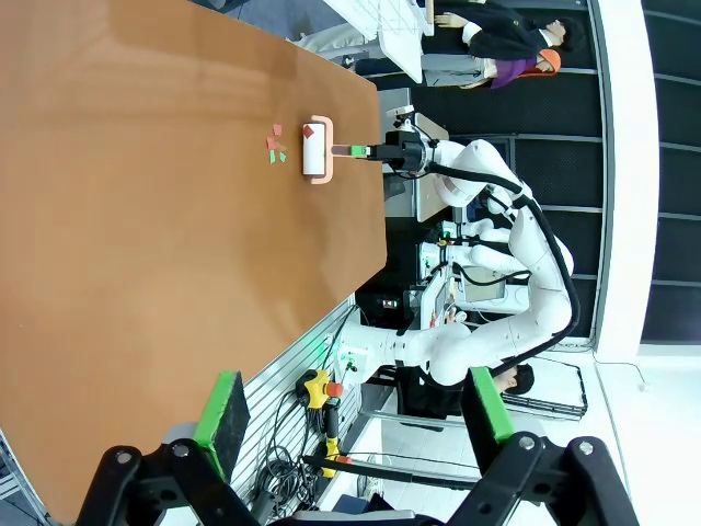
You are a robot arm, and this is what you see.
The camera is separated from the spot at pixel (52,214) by 30 cm.
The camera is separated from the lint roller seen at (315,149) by 74 cm.
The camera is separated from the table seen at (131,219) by 40 cm.
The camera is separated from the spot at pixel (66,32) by 27 cm.
